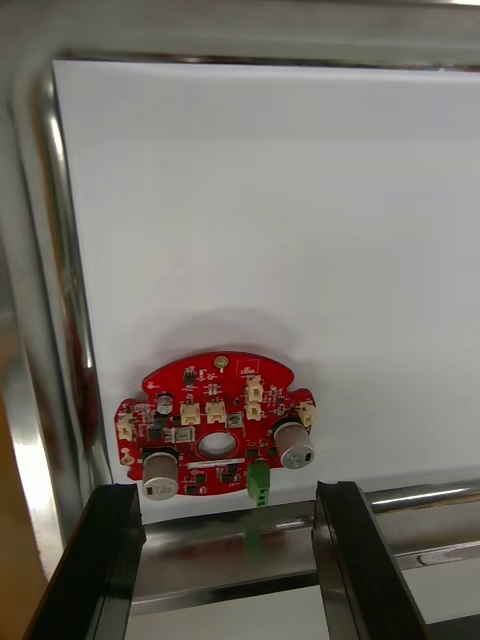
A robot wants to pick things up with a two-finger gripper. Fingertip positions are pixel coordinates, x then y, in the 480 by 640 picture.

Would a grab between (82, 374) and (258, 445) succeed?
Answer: No

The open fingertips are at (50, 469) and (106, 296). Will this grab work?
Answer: No

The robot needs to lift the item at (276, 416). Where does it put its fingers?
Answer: [[134, 484], [190, 320]]

